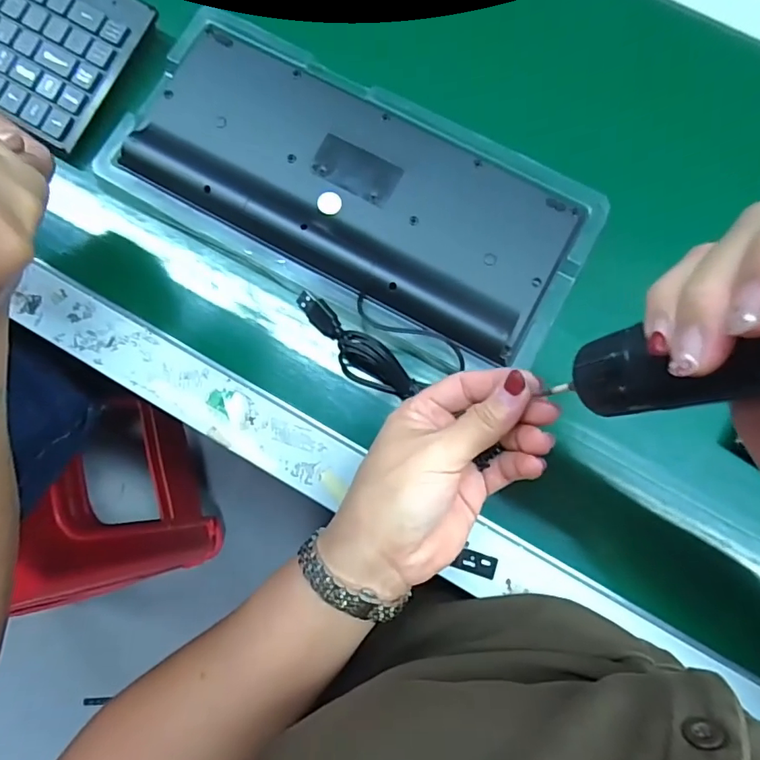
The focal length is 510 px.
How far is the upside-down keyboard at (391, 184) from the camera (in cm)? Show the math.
Edge pixels: (163, 91), (544, 290)
Physical span ≈ 28.7 cm
Span in the image = √((544 − 163)² + (290 − 91)²) = 430 px
Distance = focal length × physical span ÷ span in the image = 510 × 28.7 ÷ 430 = 34.0 cm
